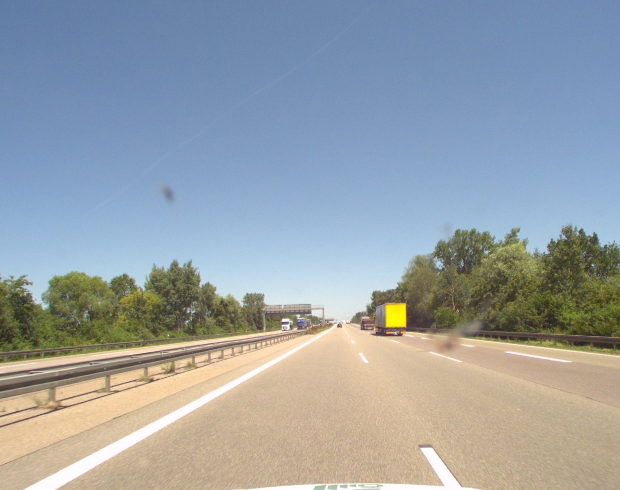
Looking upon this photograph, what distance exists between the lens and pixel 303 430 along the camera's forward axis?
5847mm

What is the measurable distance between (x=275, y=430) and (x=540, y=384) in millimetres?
7092

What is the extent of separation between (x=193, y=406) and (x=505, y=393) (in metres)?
6.44

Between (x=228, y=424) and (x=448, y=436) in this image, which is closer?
(x=448, y=436)

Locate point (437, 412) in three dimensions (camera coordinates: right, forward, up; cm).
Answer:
(219, 685, -280)

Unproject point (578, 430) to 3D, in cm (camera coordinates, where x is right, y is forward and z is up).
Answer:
(376, 543, -253)

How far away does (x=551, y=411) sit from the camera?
663 centimetres

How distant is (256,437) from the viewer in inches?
219

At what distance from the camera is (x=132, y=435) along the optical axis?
5.95 metres

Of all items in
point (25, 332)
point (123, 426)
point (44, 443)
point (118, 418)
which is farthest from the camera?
point (25, 332)

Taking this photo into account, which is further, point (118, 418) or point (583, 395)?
point (583, 395)

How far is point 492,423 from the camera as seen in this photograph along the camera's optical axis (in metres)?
5.94

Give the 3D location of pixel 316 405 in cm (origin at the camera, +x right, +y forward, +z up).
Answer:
(14, 778, -299)

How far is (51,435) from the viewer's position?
6.07m

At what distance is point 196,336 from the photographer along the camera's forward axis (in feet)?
242

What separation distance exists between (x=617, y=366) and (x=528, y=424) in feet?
33.1

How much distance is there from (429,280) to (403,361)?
6358 centimetres

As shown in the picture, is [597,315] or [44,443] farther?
[597,315]

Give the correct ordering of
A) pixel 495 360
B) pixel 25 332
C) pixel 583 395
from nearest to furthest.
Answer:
1. pixel 583 395
2. pixel 495 360
3. pixel 25 332

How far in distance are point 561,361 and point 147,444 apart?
15.7 meters

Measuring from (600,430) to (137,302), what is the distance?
6433cm

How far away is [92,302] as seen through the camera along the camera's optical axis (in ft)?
260

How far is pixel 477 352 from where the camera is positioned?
816 inches
